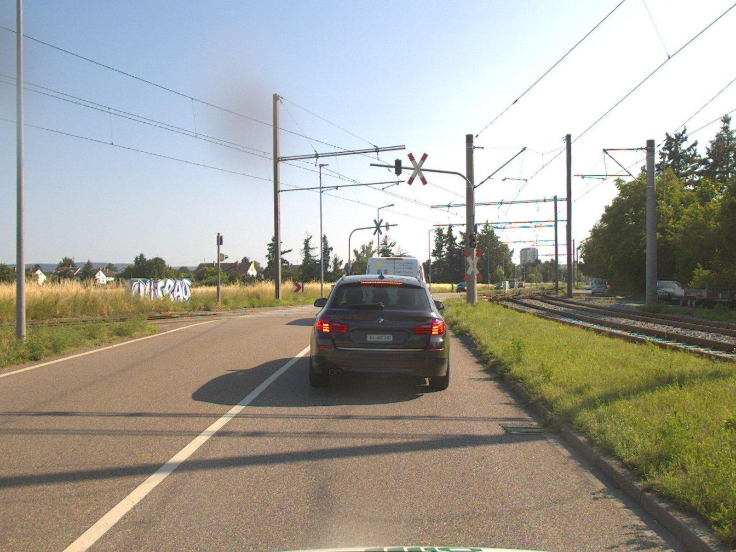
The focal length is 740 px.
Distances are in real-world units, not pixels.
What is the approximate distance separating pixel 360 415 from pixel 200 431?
5.83 ft

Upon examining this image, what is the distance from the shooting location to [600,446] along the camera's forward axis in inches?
244

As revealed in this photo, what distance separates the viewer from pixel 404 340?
8.94 meters

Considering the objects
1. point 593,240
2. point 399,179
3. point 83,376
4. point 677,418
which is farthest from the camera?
point 593,240

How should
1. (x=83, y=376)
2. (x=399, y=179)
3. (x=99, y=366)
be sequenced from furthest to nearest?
(x=399, y=179) > (x=99, y=366) > (x=83, y=376)

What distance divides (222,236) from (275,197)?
655 centimetres

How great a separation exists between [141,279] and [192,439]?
1046 inches

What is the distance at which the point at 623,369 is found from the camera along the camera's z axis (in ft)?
29.0

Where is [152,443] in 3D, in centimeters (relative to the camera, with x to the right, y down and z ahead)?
(-192, 142, 666)

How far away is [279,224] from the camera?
39.9m

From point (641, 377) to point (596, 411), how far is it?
147 cm

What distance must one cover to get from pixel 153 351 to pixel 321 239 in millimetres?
36067

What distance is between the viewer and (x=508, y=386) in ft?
33.7

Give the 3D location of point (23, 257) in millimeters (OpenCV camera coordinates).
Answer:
(-6136, -310, 13365)

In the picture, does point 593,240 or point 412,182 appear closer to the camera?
point 412,182

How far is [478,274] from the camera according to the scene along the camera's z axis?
98.4 feet

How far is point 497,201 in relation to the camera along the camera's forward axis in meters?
60.8

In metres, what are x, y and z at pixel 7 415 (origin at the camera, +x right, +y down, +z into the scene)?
(-3.76, 1.38, 7.84)

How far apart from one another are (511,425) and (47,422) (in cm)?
471

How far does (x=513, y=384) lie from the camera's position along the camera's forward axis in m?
10.2

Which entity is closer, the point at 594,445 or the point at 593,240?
the point at 594,445

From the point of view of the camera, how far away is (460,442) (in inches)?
269

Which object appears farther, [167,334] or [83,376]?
[167,334]
